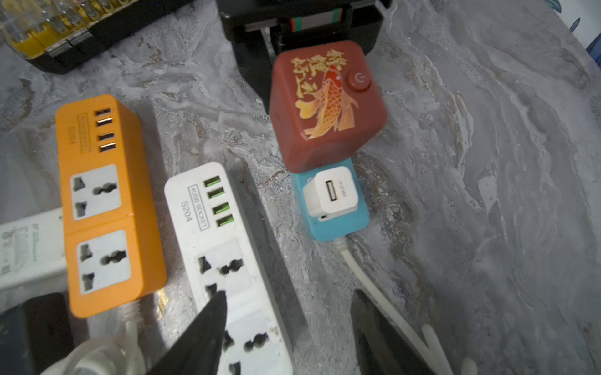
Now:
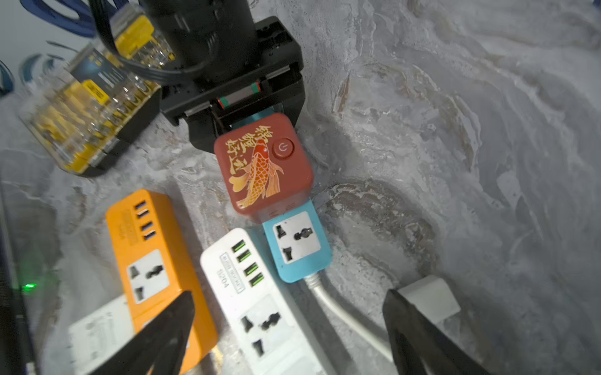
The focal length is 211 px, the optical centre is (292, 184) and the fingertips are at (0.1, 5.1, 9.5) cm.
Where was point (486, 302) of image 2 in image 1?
[447, 292]
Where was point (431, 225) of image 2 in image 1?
[411, 209]
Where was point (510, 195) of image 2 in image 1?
[487, 198]
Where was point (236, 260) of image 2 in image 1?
[206, 195]
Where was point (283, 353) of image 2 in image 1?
[239, 302]
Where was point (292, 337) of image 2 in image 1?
[252, 287]
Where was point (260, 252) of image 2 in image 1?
[235, 193]
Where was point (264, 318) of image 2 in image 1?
[224, 263]
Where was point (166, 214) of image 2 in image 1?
[132, 132]
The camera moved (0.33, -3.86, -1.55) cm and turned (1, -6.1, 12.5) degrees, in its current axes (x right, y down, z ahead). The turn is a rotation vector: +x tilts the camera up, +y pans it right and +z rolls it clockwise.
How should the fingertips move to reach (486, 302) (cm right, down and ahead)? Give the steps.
In image 1: (447, 292)
Lens distortion: small
Corrected for the turn = (447, 292) rotated by (-1, 6.1, -12.5) degrees = (509, 265)
Parallax in y = 265 - 302 = -37 px
Pixels from centre = 265 - 184 = 81 px
Depth = (focal length * move down - pixels from centre * move ahead) / parallax = (211 * (-3.86) - 81 * (-1.55)) / (-37) = (-814.46 - (-125.55)) / (-37) = -688.91 / (-37) = 18.6 cm
Right of the camera ≈ 17.2 cm
Down from the camera ≈ 9.8 cm
From the fingertips = (right, down, depth) - fingertips = (17.2, 9.8, 18.6) - (0.1, 5.1, 9.5) = (17.1, 4.7, 9.1) cm
Is that point where the fingertips would close? no
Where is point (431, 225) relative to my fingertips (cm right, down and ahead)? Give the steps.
In image 1: (411, 209)
Lens distortion: small
Corrected for the turn = (411, 209) rotated by (-1, 6.1, -12.5) degrees = (446, 184)
Parallax in y = 184 - 225 = -41 px
Pixels from centre = 184 - 184 = 0 px
Depth = (focal length * move down - pixels from centre * move ahead) / parallax = (211 * (-3.86) - 0 * (-1.55)) / (-41) = (-814.46 - 0) / (-41) = -814.46 / (-41) = 19.9 cm
Right of the camera ≈ 13.2 cm
Down from the camera ≈ 3.6 cm
From the fingertips = (right, down, depth) - fingertips = (13.2, 3.6, 19.9) - (0.1, 5.1, 9.5) = (13.1, -1.5, 10.4) cm
Is that point where the fingertips would close? no
